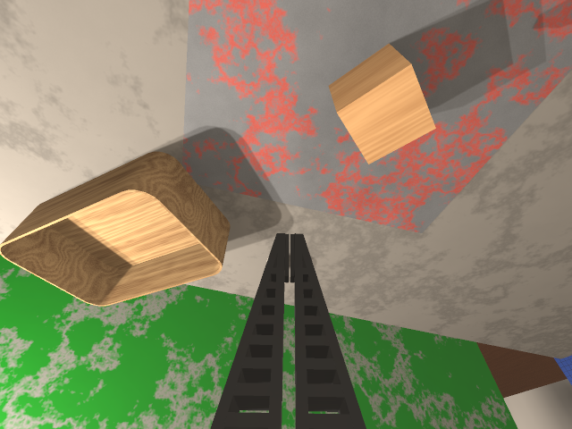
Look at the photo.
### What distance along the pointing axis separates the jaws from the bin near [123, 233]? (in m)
0.124 m

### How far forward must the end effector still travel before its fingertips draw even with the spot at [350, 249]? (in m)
0.132 m

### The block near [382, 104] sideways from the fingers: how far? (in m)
Right: 0.057 m

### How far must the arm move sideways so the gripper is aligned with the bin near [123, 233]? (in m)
Left: 0.193 m

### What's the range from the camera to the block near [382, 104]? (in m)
0.177 m

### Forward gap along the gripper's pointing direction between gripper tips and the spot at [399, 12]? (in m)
0.127 m

